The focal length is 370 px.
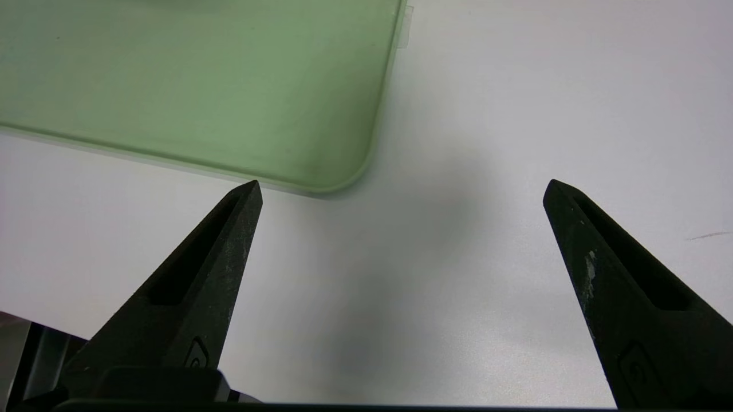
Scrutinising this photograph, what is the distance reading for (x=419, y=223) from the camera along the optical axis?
237 mm

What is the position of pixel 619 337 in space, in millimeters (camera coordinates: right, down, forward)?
(54, 28, 79)

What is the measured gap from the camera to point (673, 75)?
21.8 cm

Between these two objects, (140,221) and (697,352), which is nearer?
(697,352)

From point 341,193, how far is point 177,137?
0.135 meters

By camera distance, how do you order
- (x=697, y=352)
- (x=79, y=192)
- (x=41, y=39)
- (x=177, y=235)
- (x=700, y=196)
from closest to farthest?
(x=697, y=352)
(x=700, y=196)
(x=177, y=235)
(x=79, y=192)
(x=41, y=39)

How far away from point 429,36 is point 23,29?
34.7cm

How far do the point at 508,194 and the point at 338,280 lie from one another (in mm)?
120

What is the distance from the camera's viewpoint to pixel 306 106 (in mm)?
259

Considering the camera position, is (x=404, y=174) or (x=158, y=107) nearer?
(x=404, y=174)

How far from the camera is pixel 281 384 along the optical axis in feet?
0.793

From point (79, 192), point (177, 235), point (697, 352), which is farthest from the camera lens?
point (79, 192)

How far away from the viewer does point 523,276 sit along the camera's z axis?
22.1 centimetres

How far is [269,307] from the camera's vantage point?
0.819ft

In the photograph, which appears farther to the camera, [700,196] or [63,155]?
[63,155]

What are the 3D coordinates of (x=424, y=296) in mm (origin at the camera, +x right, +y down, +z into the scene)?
(34, 55, 231)

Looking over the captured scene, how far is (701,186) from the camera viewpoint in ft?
0.684

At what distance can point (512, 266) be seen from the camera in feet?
0.731

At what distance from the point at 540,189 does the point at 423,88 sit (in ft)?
0.324

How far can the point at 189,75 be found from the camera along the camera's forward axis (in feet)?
0.922

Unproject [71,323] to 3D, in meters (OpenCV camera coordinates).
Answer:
(-0.226, 0.087, 0.279)

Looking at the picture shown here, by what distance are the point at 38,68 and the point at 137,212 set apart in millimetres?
163

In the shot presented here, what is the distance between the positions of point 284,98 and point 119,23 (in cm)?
16.5
